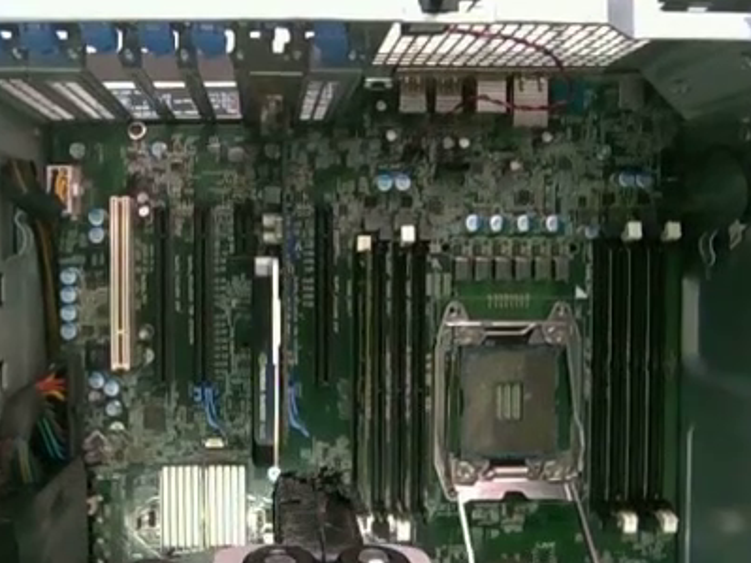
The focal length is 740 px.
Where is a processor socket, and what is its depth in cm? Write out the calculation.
Pixel: (509, 377)
Edge pixels: (508, 321), (508, 494)
Span in pixels = 494 - 321 = 173 px
True span ≈ 8.8 cm
Distance = focal length * true span / span in pixels = 740 * 8.8 / 173 = 37.6 cm
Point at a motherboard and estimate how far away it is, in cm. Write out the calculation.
Pixel: (407, 298)
Edge pixels: (62, 336), (674, 345)
Span in pixels = sqrt((674 - 62)^2 + (345 - 336)^2) = 612 px
True span ≈ 31.5 cm
Distance = focal length * true span / span in pixels = 740 * 31.5 / 612 = 38.1 cm
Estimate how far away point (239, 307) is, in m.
0.381
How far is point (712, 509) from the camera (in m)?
0.359
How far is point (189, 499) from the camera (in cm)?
37.7
